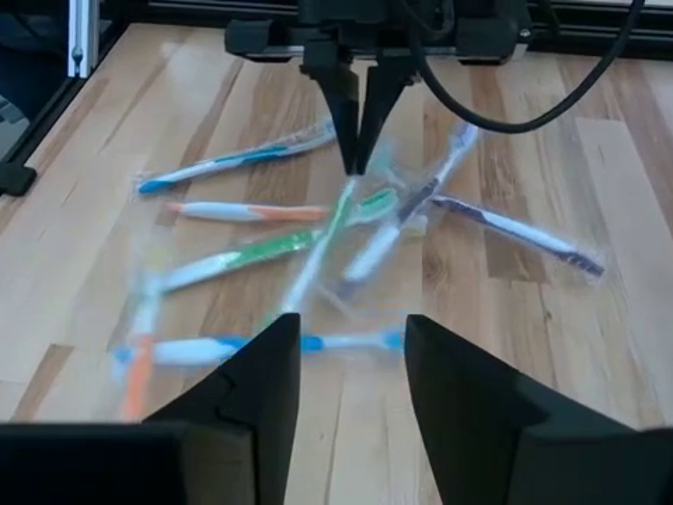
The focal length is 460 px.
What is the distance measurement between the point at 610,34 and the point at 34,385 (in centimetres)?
57.5

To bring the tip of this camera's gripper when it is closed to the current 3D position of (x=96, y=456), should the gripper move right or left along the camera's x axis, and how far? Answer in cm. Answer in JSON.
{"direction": "left", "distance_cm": 2.2}

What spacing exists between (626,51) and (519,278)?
31.9cm

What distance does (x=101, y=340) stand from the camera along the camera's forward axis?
0.872ft

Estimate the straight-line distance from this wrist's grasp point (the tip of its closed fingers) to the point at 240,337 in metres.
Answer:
0.177

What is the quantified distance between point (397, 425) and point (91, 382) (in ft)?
0.569

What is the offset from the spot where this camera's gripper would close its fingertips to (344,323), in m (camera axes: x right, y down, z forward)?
(0.001, 0.025, 0.172)

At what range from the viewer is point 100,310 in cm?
27.7

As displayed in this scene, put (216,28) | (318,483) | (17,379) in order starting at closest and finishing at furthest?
1. (318,483)
2. (17,379)
3. (216,28)

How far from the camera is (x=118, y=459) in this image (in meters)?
0.034

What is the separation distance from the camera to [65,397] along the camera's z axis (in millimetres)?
244

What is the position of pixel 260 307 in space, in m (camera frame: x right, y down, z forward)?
(-0.048, 0.035, 0.284)

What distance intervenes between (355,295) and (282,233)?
70mm

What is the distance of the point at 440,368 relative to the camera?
8.1cm

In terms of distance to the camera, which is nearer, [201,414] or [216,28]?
[201,414]

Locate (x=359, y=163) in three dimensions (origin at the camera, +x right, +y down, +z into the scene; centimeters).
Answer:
(1.6, -6.2, 31.7)

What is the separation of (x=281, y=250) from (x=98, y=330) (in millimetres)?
125

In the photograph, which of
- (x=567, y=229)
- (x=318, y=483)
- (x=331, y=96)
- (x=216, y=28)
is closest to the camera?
(x=318, y=483)

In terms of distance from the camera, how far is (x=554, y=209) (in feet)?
1.134

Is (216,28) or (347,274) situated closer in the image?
(347,274)

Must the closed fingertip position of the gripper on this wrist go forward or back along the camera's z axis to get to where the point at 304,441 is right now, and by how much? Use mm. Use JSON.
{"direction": "forward", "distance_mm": 129}

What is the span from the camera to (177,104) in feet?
1.326

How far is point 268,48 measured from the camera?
29.4cm

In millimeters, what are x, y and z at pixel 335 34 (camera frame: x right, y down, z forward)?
(-1, -137, 286)

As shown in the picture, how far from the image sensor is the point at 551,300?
0.298 metres

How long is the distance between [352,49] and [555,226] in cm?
18.9

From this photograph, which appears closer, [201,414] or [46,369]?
[201,414]
